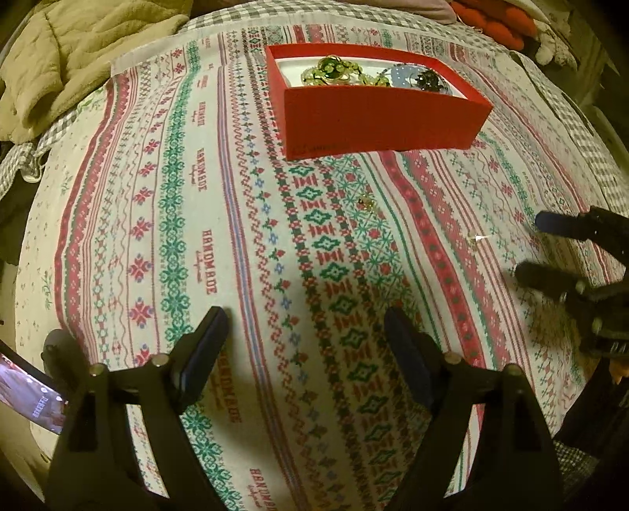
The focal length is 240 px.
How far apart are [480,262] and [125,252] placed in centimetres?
24.4

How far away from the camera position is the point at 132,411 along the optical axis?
0.325 feet

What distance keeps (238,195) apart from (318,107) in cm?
7.4

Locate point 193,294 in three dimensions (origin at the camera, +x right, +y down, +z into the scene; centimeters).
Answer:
(-6.2, 2.6, 12.4)

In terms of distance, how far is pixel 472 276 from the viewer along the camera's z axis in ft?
0.43

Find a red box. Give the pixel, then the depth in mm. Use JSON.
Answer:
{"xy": [377, 117], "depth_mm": 139}

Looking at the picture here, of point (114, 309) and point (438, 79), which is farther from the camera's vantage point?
point (438, 79)

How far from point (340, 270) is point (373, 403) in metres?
0.07

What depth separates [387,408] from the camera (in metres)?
0.10

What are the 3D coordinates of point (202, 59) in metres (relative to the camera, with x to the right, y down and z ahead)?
(-0.147, -0.271, 0.246)

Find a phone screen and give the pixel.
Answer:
[28, 397]

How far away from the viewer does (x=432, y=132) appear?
157 mm

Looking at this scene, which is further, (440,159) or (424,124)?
(440,159)

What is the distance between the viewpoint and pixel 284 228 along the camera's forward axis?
0.14 metres

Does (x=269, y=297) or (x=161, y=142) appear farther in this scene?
(x=161, y=142)

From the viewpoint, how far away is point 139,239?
0.14 metres

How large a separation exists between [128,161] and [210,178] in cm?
10.4

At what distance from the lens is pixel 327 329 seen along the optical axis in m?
0.11

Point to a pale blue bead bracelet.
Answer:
[409,74]

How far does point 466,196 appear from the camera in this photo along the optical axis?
0.16m
